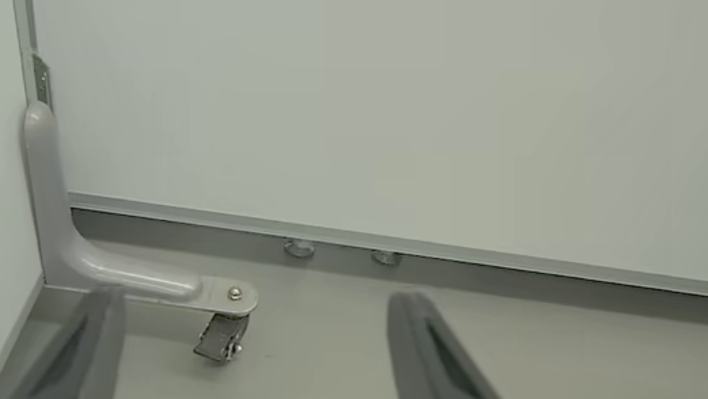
Q: how much further back is the point at (x=663, y=322) compared to the point at (x=488, y=133)
[centimeters] Tell me briefly.
A: The point at (x=663, y=322) is farther by 17.0 centimetres.
Q: From this vantage point, how far off is the point at (x=464, y=225)? [centimeters] Tell me briefly.
A: Around 73.7 centimetres.
Q: Give an estimate of the distance between the point at (x=707, y=369) and the point at (x=663, y=322). [centimeters] Tell me briefly.
A: Somewhere around 7.4 centimetres.
Q: Let me know the depth of the point at (x=707, y=369). [centimeters] Tell me briefly.
A: I'd say 79.4 centimetres.
Q: Find the distance between the point at (x=267, y=338) and the camera. [centimeters] Tell me briefly.
A: 68.7 centimetres from the camera.
Q: What's the distance from my viewpoint to the point at (x=278, y=220)? [centimeters] Tell me briefly.
A: I'd say 72.1 centimetres.
Q: How far away from the viewer does the point at (x=639, y=37) sit? [centimeters] Tell me briefly.
A: 63.1 centimetres from the camera.
